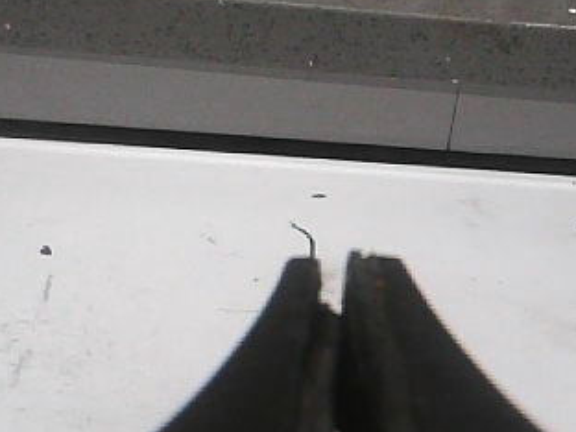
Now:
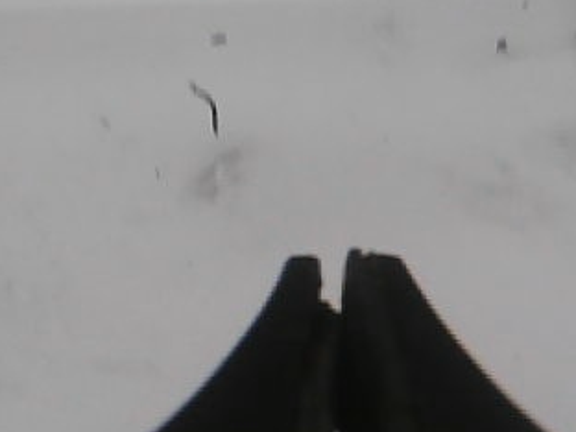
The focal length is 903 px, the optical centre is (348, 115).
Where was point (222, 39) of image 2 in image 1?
[322, 197]
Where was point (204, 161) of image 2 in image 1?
hidden
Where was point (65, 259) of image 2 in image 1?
[163, 332]
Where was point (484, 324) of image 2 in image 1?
out of view
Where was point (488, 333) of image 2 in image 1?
out of view
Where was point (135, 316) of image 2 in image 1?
hidden
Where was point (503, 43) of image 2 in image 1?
out of view
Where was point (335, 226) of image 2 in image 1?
hidden
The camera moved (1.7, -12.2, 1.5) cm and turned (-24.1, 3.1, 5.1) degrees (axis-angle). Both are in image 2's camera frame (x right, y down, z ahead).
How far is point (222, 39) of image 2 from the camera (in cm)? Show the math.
Match in image 1: (322, 197)
Lens distortion: small
Without the rotation = (322, 197) rotated by (24.1, -3.1, -5.1) degrees = (260, -190)
Parallax in y = -190 − 39 = -229 px
Pixels from centre = -190 − 115 = -305 px
Depth = (focal length × move down − pixels from centre × move ahead) ÷ parallax = (903 × (-12.2) − (-305) × 1.5) ÷ (-229) = (-11016.6 − (-457.5)) ÷ (-229) = -10559.1 ÷ (-229) = 46.1 cm
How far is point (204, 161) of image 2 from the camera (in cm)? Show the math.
Match in image 1: hidden, so can't triangulate
Depth ≈ 40.7 cm
